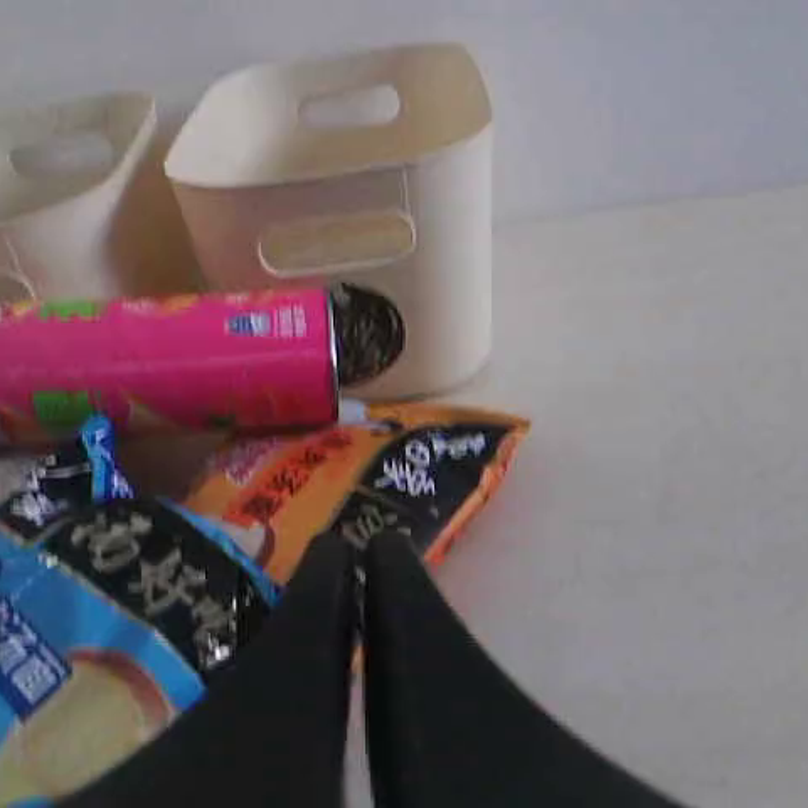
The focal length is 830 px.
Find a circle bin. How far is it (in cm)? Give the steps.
Location: (379, 206)
Edges: (195, 250), (490, 209)
Apparent size = √((490 - 195)² + (250 - 209)²) = 298 px
Real size ≈ 15.8 cm
Depth = focal length × real size / apparent size = 830 × 15.8 / 298 = 44.0 cm
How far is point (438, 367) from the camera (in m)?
0.468
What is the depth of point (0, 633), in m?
0.312
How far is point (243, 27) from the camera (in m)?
0.593
